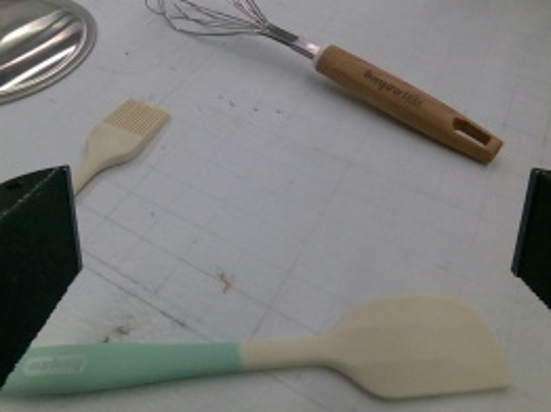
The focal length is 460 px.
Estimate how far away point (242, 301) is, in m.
0.20
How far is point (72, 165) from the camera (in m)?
0.26
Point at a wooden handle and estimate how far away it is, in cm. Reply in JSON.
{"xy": [406, 101], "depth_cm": 27.1}
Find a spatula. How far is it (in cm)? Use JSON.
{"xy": [413, 345], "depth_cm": 18.9}
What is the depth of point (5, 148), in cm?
26.5
